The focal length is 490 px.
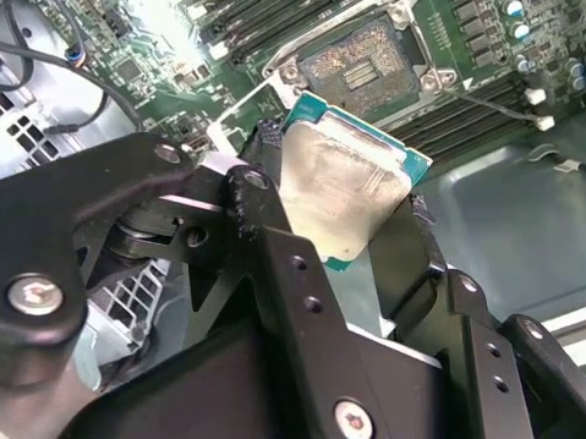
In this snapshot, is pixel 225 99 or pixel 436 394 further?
pixel 225 99

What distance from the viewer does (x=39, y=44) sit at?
11.88 inches

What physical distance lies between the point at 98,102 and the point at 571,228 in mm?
297

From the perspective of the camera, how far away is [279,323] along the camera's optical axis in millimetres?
73

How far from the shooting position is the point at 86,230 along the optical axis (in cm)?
8.0

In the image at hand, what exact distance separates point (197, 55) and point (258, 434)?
26.7 centimetres

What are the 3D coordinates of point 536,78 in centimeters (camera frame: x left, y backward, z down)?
(-14.1, -27.5, -8.1)

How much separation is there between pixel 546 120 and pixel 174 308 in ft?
0.986

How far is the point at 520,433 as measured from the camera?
0.076m

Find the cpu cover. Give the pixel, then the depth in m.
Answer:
[286,72], 0.287 m

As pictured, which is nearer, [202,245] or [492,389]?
[492,389]

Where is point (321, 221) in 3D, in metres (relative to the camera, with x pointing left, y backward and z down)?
(-0.009, -0.155, 0.001)

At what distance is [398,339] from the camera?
0.120 meters

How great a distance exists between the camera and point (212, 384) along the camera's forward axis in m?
0.065

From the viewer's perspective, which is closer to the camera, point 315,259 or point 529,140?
point 315,259

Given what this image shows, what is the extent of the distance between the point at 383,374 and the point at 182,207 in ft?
0.171

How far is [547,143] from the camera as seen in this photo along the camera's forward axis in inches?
11.85

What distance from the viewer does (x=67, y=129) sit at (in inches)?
12.86
